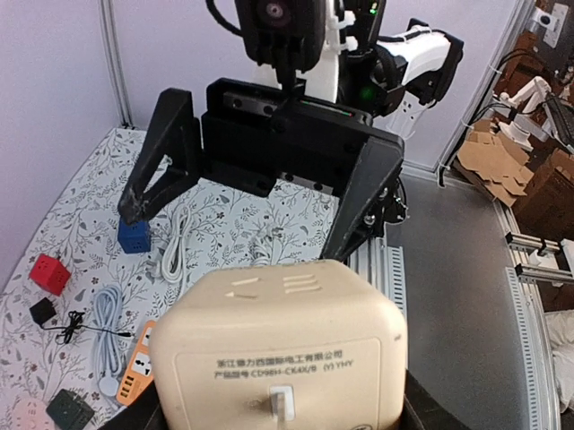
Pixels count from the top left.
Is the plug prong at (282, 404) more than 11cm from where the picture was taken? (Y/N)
N.
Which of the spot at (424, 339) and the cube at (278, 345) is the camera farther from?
The spot at (424, 339).
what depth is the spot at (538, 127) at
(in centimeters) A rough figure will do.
61cm.
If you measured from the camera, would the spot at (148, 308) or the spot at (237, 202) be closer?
The spot at (148, 308).
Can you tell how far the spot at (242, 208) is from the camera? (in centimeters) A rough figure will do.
70cm.
